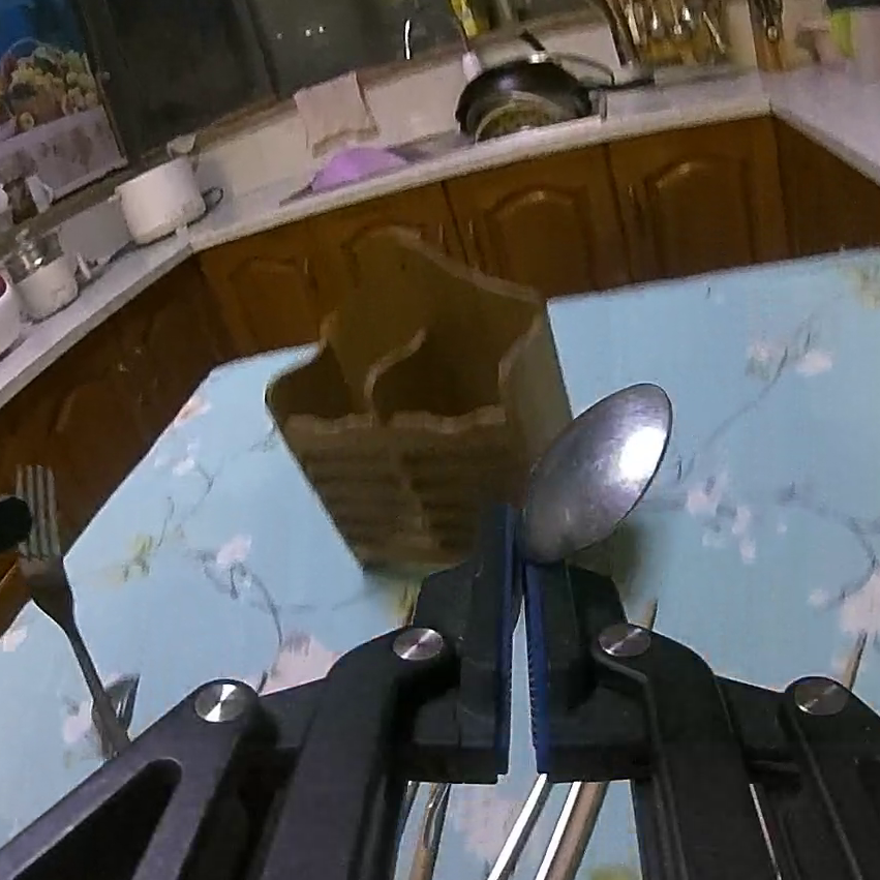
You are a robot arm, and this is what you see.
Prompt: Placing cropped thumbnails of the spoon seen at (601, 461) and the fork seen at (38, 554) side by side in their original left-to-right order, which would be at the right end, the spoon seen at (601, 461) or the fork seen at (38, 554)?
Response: The spoon

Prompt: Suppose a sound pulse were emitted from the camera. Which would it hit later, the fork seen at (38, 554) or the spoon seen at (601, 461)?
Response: The fork

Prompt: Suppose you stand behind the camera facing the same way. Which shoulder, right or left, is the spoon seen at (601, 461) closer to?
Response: Right

